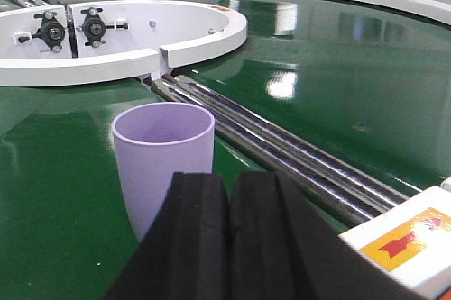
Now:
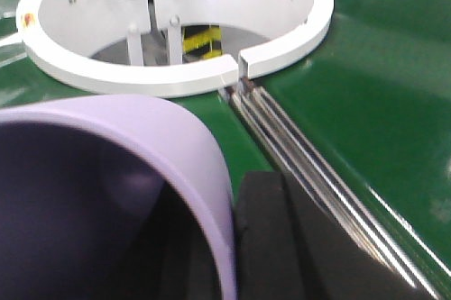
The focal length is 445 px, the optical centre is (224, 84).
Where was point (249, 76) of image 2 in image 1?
[170, 67]
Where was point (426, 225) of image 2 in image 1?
[351, 136]
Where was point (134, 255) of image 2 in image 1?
on the gripper
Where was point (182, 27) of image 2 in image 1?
hidden
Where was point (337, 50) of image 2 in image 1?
[255, 53]
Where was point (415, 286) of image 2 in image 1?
[346, 173]
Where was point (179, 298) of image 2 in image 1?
on the gripper
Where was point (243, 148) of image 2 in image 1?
hidden
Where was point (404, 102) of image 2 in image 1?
[320, 74]
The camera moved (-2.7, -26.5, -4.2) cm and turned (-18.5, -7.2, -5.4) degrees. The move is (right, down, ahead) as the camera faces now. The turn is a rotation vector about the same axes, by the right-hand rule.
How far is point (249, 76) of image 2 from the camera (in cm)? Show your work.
Match in image 1: (170, 67)
Lens distortion: small
With the camera's turn undone = (170, 67) rotated by (18.5, 7.2, 5.4) degrees = (234, -86)
Shift in y = -86 − 76 = -162 px
Pixels from centre = -86 − 84 = -170 px
Depth = (focal length × move down − pixels from centre × move ahead) / shift = (445 × (-26.5) − (-170) × (-4.2)) / (-162) = (-11792.5 − 714) / (-162) = -12506.5 / (-162) = 77.2 cm
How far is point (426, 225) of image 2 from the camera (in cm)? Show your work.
Match in image 1: (351, 136)
Lens distortion: small
With the camera's turn undone = (351, 136) rotated by (18.5, 7.2, 5.4) degrees = (417, 5)
Shift in y = 5 − 225 = -220 px
Pixels from centre = 5 − 84 = -79 px
Depth = (focal length × move down − pixels from centre × move ahead) / shift = (445 × (-26.5) − (-79) × (-4.2)) / (-220) = (-11792.5 − 331.8) / (-220) = -12124.3 / (-220) = 55.1 cm
